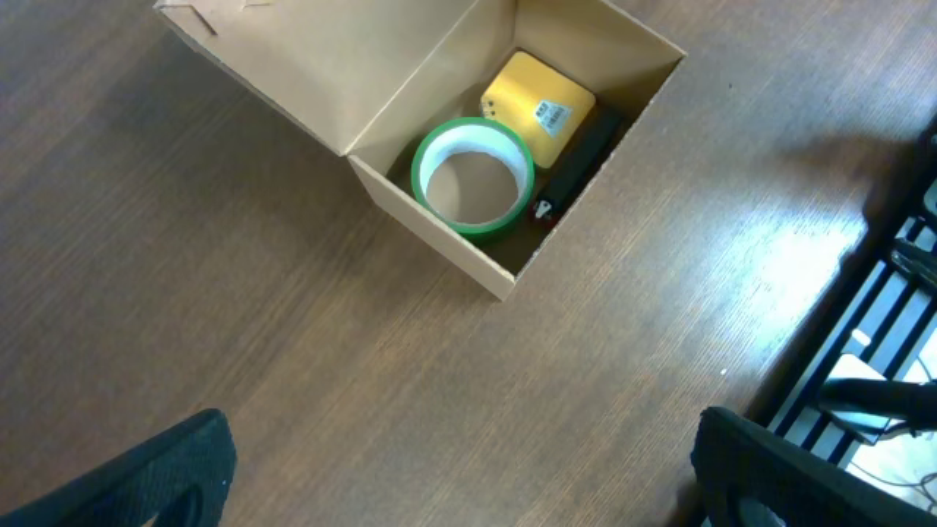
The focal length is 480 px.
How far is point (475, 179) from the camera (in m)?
0.39
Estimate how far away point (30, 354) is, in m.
0.38
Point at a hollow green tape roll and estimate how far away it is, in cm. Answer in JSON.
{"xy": [470, 133], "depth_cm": 36.5}
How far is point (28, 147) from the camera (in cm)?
40.8
